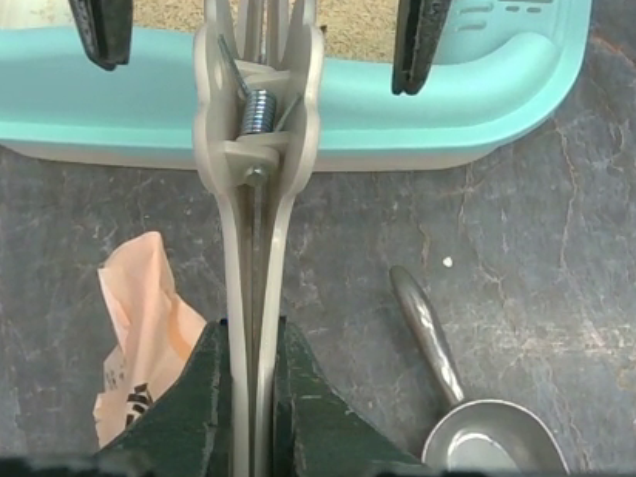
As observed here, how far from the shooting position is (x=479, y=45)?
410 millimetres

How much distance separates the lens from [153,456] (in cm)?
7.7

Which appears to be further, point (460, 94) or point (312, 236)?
point (312, 236)

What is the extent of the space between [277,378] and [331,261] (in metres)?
0.377

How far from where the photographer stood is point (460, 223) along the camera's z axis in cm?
48.6

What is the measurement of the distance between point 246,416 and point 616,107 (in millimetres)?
486

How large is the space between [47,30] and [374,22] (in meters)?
0.260

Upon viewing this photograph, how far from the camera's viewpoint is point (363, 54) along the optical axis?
526mm

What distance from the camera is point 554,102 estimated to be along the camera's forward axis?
0.406m

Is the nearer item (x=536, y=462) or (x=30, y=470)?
(x=30, y=470)

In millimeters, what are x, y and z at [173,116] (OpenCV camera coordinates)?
(-91, -76, 411)

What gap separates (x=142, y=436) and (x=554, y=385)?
0.408m

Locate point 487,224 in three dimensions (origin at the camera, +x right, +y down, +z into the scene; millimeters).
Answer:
(118, -10, 484)

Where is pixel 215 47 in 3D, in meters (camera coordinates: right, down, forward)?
(-0.020, -0.036, 0.125)

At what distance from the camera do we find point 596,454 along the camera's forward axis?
430mm

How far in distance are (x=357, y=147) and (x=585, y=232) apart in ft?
0.600

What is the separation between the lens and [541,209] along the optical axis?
485 mm

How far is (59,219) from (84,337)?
9.9 cm

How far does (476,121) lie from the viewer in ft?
1.318

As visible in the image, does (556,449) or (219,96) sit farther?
(556,449)

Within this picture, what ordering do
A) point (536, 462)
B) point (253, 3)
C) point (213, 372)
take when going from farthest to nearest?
1. point (536, 462)
2. point (253, 3)
3. point (213, 372)

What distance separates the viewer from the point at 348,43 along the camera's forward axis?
52.9 cm

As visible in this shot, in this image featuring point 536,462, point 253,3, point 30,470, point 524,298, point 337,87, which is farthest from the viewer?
point 524,298
